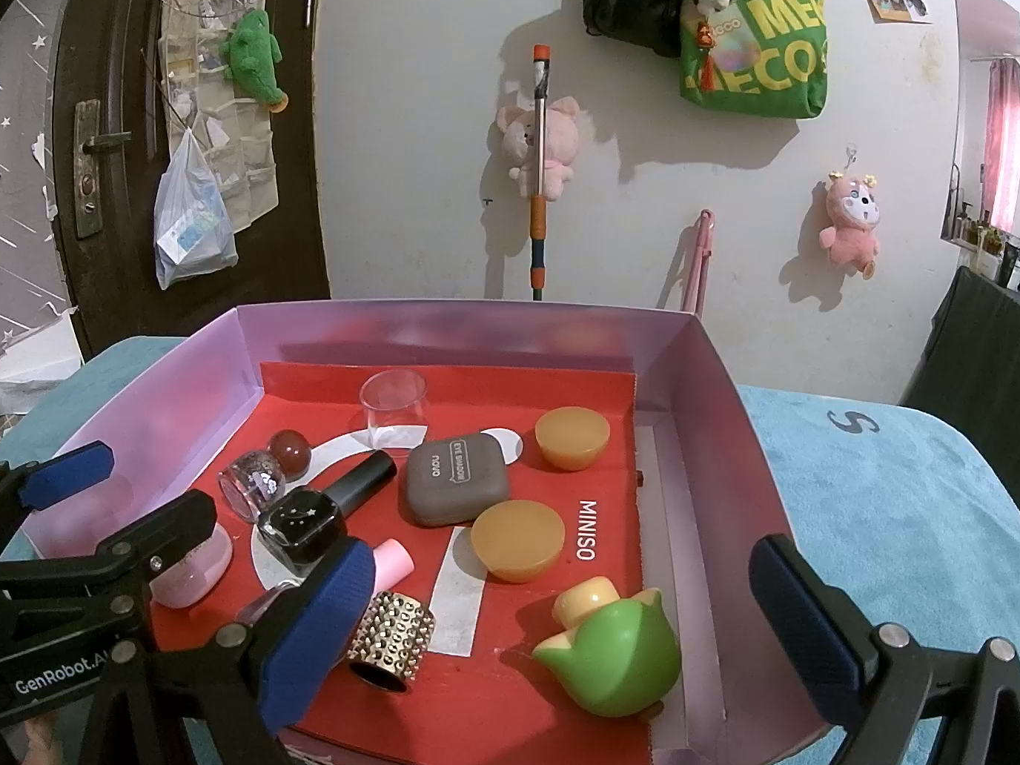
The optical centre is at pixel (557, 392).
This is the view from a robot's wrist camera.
**Question:** Hey, could you tell me where the green tulip-shaped toy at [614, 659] sits relative to the gripper camera? Give me x, y, z in m, with the axes defined as x right, y down, z forward.
**Answer:** (0.016, 0.073, 0.118)

